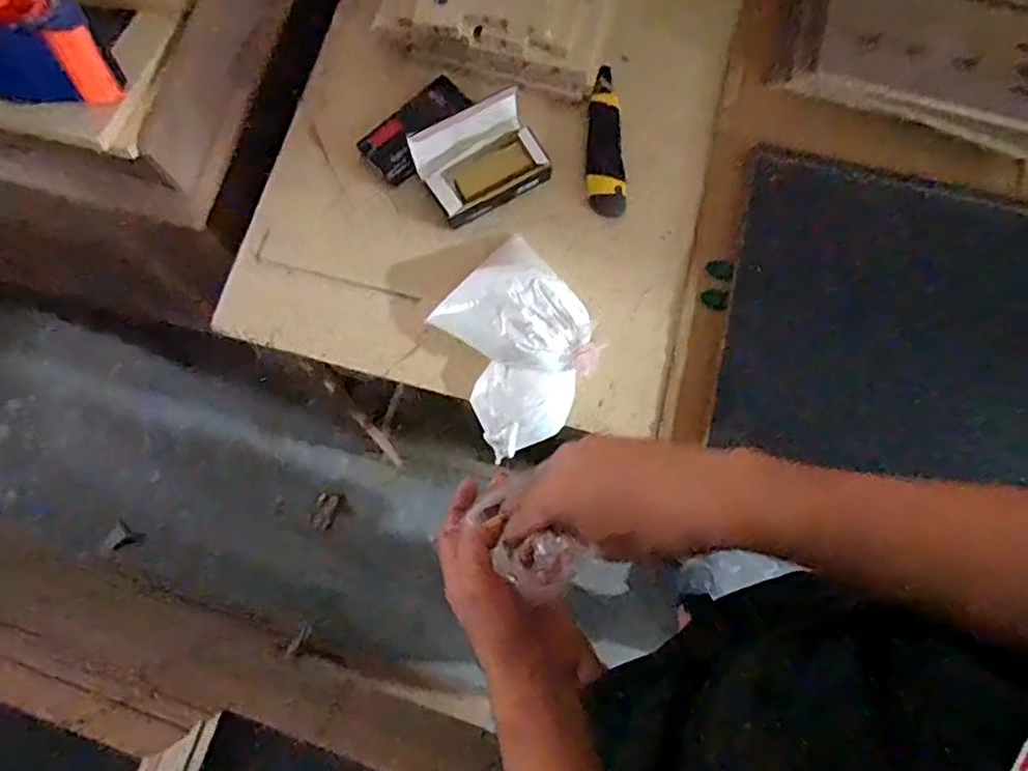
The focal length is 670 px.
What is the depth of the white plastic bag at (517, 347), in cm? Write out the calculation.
Opposite edges: (481, 264), (563, 429)
Actual span ≈ 17.5 cm
Apparent span = √((563 − 481)² + (429 − 264)²) = 184 px
Distance from the camera = focal length × actual span ÷ apparent span = 670 × 17.5 ÷ 184 = 63.7 cm
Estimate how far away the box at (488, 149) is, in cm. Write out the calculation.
Opposite edges: (423, 184), (533, 131)
Actual span ≈ 12.6 cm
Apparent span = √((533 − 423)² + (184 − 131)²) = 122 px
Distance from the camera = focal length × actual span ÷ apparent span = 670 × 12.6 ÷ 122 = 69.2 cm
